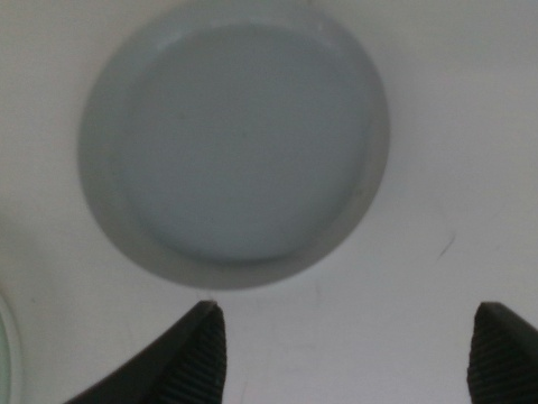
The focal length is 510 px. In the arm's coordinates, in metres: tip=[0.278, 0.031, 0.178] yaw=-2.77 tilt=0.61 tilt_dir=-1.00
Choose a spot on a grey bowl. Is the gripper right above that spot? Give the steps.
Grey bowl: pixel (234, 141)
Going straight down, the gripper lands at: (376, 331)
Error right in the picture ≈ -0.087 m
Error up in the picture ≈ 0.115 m
Picture right, in the arm's axes = (cos(yaw), sin(yaw)) = (cos(-2.77), sin(-2.77)) = (-0.932, -0.363)
Picture up, in the arm's axes = (-sin(yaw), cos(yaw)) = (0.363, -0.932)
Move = error right * picture right + error up * picture up = -0.087 * (-0.932, -0.363) + 0.115 * (0.363, -0.932) = (0.123, -0.076) m
New position = tip + move = (0.278, 0.031) + (0.123, -0.076) = (0.401, -0.045) m
Distance to move = sqrt(0.123^2 + (-0.076)^2) = 0.145 m
Lined up (within 0.02 m)? 0.145 >= 0.02, so no
